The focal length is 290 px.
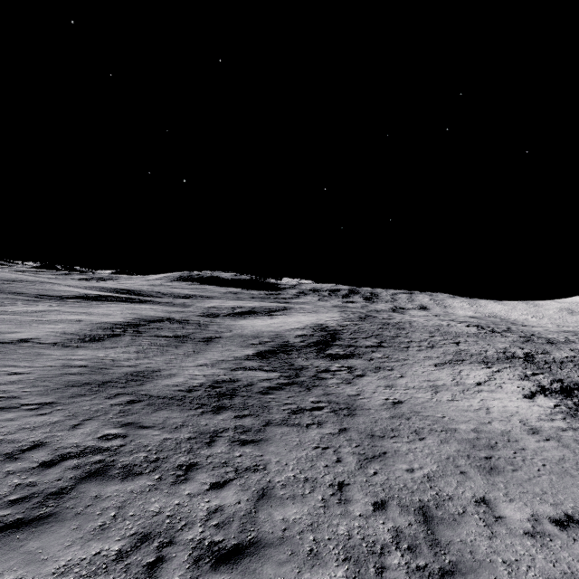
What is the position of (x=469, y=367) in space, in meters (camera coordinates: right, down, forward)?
(15.26, 6.65, 24.59)

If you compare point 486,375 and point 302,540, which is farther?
point 486,375

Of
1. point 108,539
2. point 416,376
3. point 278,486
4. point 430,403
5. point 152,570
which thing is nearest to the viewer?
point 152,570

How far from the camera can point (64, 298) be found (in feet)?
129

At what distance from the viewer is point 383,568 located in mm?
5617

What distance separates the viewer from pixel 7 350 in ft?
50.3

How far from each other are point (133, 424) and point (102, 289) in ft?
235

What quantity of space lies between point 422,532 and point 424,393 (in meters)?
12.2

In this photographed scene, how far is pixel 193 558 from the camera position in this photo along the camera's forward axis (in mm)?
5234

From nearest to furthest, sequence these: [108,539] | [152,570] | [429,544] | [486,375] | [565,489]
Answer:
1. [152,570]
2. [108,539]
3. [429,544]
4. [565,489]
5. [486,375]

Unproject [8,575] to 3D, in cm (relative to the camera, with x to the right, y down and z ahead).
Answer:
(-436, 445, 450)

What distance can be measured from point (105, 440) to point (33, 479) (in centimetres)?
195

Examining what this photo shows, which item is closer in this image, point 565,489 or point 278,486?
point 278,486

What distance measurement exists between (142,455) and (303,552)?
4906 mm

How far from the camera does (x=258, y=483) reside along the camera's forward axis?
7547mm

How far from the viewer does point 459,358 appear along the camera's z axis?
88.6ft

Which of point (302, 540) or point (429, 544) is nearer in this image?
point (302, 540)

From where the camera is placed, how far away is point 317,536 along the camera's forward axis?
20.2 feet

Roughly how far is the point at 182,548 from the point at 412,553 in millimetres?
4703

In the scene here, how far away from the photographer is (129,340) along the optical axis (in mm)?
21000

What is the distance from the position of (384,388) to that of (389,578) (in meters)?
13.1

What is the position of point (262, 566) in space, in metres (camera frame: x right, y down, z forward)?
(-0.49, 5.06, 5.28)

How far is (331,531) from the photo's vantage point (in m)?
6.34
